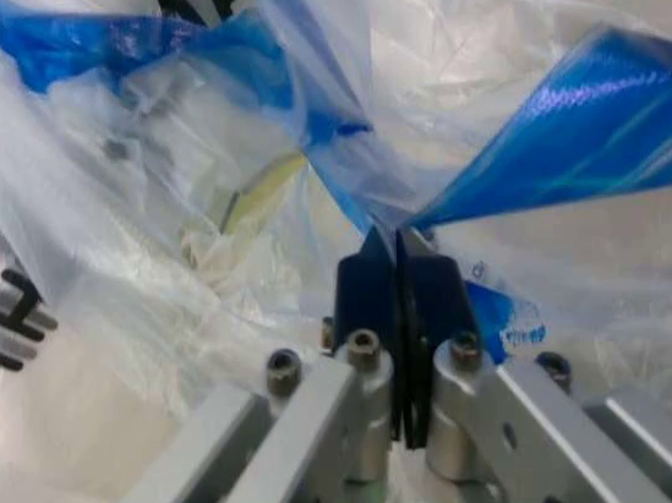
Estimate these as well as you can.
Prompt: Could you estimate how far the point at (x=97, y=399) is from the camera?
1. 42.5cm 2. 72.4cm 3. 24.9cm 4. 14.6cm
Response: 3

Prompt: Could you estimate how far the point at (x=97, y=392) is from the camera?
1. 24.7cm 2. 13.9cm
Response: 1

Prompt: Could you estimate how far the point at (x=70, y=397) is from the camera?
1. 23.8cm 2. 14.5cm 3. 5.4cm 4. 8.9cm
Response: 1

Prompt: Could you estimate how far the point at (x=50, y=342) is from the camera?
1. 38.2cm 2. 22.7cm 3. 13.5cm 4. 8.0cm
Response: 2

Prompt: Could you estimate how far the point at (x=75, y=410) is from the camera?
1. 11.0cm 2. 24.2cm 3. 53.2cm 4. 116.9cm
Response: 2

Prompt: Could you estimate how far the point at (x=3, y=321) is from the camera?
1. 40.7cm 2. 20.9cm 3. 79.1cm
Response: 2

